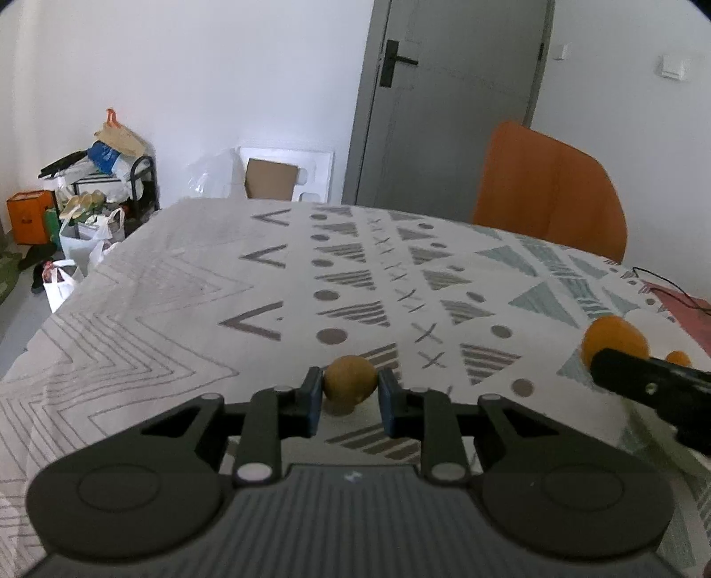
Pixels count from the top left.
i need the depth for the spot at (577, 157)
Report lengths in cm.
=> 63.2 centimetres or so.
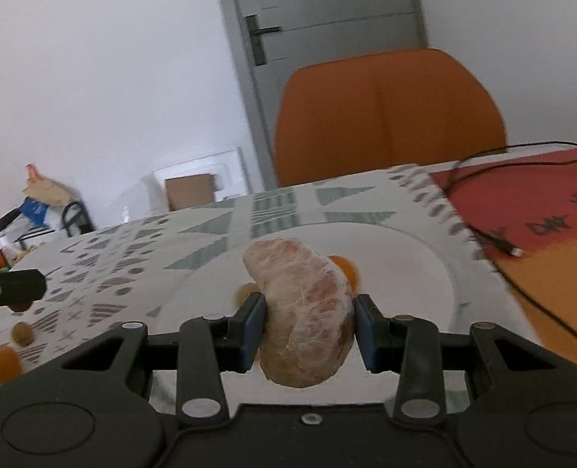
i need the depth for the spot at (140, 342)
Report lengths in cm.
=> 8.3 centimetres or so.
